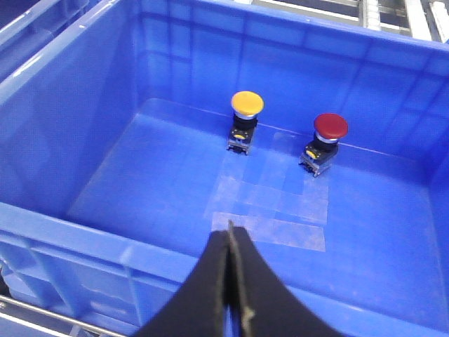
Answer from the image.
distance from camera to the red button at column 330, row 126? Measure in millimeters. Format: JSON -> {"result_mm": 395}
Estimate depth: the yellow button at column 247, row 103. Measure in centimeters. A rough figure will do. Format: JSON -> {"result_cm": 41}
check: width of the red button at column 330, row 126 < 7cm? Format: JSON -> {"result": true}
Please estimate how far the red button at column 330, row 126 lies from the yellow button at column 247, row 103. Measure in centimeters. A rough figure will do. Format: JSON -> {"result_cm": 10}
